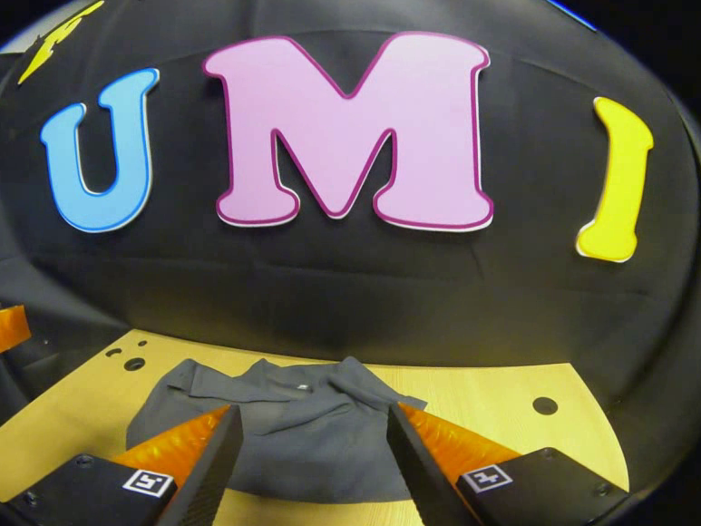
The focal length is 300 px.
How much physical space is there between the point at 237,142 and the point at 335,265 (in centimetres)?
22.5

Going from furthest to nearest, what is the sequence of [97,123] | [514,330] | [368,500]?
[514,330], [97,123], [368,500]

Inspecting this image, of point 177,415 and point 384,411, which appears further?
point 384,411

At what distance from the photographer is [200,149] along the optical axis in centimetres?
31.3

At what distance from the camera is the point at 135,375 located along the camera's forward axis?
42.6cm

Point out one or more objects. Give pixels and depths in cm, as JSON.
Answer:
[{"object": "table", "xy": [495, 398], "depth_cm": 42.3}, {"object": "garment", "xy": [287, 433], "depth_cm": 34.0}]

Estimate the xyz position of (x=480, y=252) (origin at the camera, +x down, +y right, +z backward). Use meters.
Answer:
(-0.019, 0.177, -0.368)

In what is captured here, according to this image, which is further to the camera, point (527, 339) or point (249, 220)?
point (527, 339)

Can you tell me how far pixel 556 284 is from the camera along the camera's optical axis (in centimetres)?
38.2

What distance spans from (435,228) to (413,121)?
151 millimetres

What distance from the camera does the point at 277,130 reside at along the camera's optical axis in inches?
11.93

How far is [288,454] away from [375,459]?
0.117 metres

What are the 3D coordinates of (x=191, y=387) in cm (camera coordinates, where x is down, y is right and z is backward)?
(23.6, -26.1, -39.1)

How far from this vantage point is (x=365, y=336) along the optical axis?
0.483 metres

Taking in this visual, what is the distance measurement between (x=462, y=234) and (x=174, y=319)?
0.570 m

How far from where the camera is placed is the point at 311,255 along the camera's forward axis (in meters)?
0.390

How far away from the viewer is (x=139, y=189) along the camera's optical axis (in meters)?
0.337

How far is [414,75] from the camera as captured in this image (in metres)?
0.264
